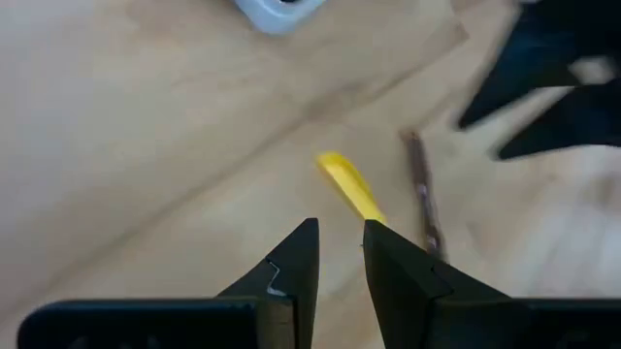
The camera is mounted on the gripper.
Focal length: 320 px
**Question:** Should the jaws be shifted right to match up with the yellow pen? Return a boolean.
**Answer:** true

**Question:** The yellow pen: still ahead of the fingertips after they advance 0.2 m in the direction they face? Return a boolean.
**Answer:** false

